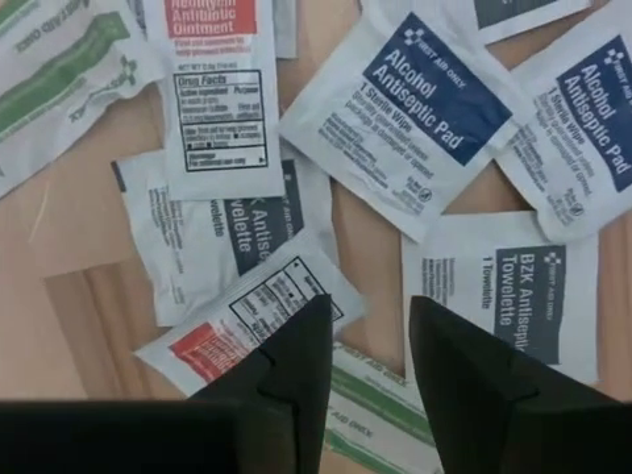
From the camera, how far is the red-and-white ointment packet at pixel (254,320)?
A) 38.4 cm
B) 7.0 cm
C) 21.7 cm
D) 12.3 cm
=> D)
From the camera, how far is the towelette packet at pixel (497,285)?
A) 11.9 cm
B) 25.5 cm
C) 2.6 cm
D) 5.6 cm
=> A)
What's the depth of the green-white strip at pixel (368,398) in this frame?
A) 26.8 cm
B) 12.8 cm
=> B)
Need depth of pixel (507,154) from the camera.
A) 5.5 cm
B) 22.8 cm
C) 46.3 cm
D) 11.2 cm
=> D)
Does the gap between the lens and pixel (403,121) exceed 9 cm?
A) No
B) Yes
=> B)
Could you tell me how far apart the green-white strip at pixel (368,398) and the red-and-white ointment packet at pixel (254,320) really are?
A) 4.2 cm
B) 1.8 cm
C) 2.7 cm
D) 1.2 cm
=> A)
